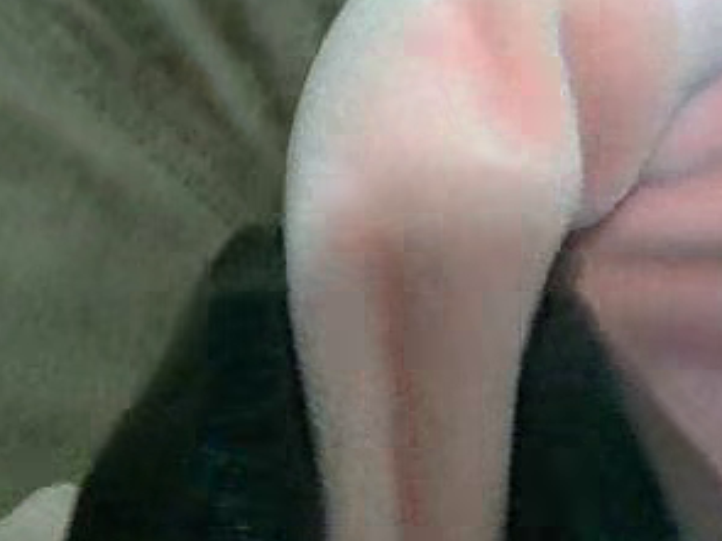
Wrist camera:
The distance between the camera and point (715, 405) comes out to 9.6 cm.
From the lens, point (302, 358) is about 6.5 cm away.
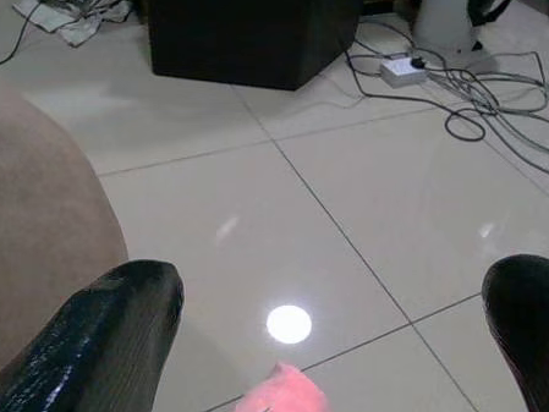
The distance between the camera and point (454, 308) comes out to 90.6 cm.
From the lens, point (361, 209) is about 106.9 cm away.
